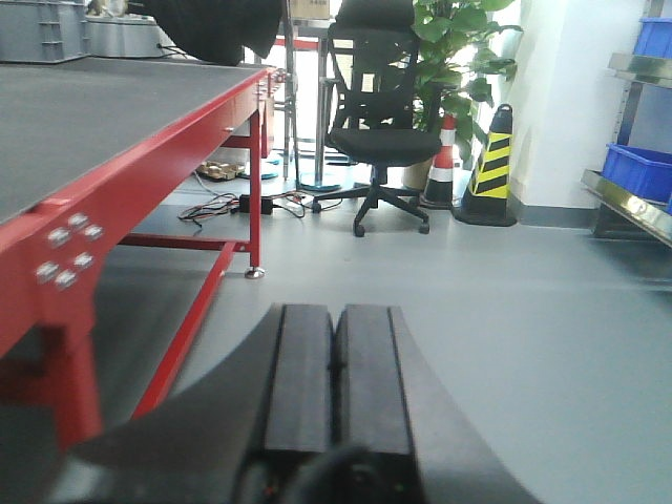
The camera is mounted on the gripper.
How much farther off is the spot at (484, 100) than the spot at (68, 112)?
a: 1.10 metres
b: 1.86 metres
b
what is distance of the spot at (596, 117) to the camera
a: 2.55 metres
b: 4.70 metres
a
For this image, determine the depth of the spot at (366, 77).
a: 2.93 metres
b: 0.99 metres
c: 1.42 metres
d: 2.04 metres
a
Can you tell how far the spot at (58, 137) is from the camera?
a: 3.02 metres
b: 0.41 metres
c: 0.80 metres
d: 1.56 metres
c
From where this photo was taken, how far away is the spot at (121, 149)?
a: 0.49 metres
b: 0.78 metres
b
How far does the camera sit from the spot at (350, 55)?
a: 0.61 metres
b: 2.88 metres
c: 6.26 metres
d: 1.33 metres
b
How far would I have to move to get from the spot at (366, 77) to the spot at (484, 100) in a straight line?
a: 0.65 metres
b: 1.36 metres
a
